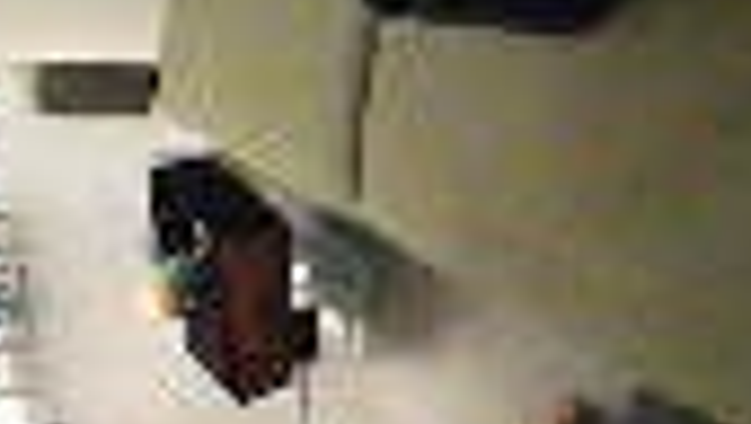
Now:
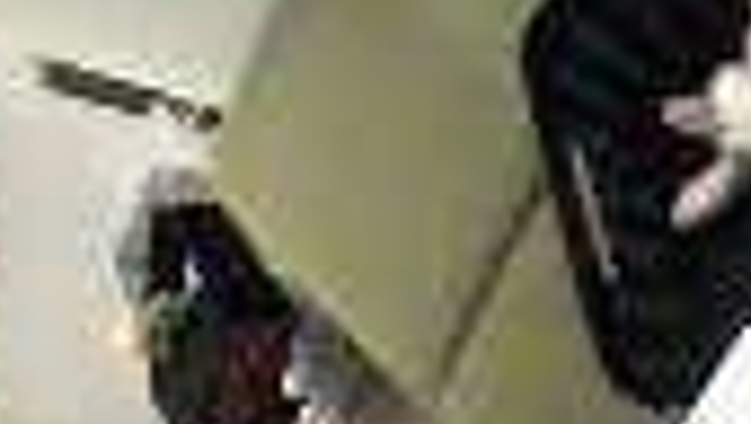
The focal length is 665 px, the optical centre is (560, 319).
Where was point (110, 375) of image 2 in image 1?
[179, 368]
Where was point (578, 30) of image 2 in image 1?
out of view
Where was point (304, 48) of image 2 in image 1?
out of view
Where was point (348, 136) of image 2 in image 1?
[247, 3]
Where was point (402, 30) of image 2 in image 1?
out of view
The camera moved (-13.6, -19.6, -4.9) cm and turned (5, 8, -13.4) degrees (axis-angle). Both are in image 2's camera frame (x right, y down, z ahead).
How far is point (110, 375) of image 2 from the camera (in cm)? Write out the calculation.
In image 1: (179, 368)
Lens distortion: too large to triangulate
Depth by eye ≈ 202.8 cm
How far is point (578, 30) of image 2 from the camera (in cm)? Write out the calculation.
In image 1: out of view, so can't triangulate
Depth by eye ≈ 46.3 cm
